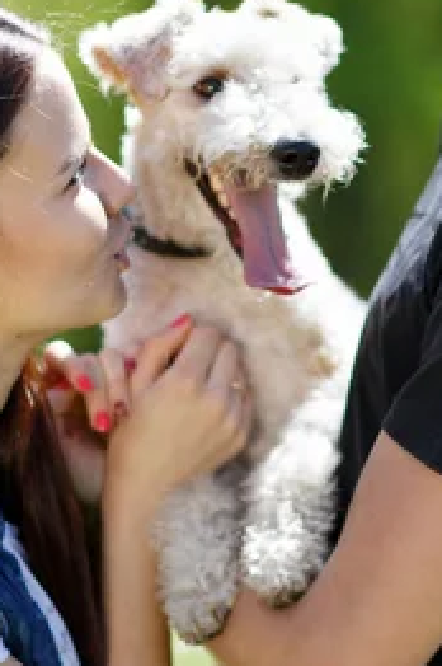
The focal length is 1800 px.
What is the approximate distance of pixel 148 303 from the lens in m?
3.21

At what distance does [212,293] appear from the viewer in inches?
125

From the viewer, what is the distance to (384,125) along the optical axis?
2412 cm

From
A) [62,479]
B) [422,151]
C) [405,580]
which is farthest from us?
[422,151]

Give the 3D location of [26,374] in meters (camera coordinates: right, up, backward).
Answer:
(-0.30, -0.06, -2.79)

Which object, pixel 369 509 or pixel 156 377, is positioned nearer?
pixel 369 509

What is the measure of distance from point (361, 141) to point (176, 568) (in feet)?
2.82

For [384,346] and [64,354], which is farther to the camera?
[64,354]

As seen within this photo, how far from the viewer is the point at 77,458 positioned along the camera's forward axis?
2.93 meters

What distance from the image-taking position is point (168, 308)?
10.5ft

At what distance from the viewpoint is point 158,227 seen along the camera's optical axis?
3241 millimetres

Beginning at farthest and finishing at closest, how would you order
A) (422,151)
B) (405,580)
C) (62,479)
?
(422,151) > (62,479) > (405,580)

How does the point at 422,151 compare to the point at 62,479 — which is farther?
the point at 422,151

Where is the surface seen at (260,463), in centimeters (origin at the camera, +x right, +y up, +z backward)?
(7, -23, -313)

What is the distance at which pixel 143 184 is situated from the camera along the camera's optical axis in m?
3.27

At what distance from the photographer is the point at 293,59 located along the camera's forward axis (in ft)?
10.7

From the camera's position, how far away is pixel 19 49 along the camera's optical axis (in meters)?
2.50

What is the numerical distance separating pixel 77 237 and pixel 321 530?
687mm

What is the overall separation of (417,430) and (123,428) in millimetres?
669

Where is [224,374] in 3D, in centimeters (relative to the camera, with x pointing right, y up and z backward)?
(1, -7, -287)

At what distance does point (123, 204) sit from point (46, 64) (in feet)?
0.90

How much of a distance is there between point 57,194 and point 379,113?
22.2 meters

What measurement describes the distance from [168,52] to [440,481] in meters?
1.33
